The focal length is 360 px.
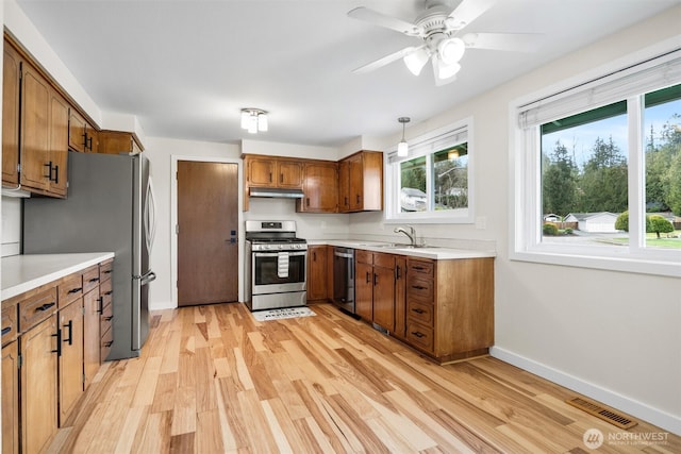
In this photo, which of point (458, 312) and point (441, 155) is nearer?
point (458, 312)

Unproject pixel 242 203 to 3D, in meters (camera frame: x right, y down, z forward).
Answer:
(-1.38, -0.33, 5.03)

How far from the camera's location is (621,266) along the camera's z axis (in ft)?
7.01

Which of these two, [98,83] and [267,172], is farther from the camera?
[267,172]

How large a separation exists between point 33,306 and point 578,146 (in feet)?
10.9

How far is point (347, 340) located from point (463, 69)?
8.23 feet

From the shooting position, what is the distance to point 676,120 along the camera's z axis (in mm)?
2043

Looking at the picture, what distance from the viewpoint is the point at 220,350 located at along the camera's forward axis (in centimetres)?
312

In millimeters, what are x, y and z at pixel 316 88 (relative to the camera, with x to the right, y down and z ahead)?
(-204, -1177, 3051)

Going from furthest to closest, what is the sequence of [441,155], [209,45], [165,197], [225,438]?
1. [165,197]
2. [441,155]
3. [209,45]
4. [225,438]

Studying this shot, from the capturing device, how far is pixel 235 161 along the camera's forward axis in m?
5.03

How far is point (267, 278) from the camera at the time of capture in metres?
4.57

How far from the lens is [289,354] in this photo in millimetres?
3027

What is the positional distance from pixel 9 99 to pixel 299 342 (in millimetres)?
2648

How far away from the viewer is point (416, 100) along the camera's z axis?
10.9 feet

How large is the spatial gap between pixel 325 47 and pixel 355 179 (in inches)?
102

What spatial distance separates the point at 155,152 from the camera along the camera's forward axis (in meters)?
4.64

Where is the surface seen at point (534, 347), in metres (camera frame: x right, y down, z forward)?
(1.45, 0.90, 2.67)

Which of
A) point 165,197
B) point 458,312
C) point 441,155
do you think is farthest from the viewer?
point 165,197

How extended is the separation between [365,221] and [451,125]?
206 cm

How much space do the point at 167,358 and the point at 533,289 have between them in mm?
2932

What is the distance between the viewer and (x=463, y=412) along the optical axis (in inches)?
83.7

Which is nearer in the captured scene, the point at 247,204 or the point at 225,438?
the point at 225,438
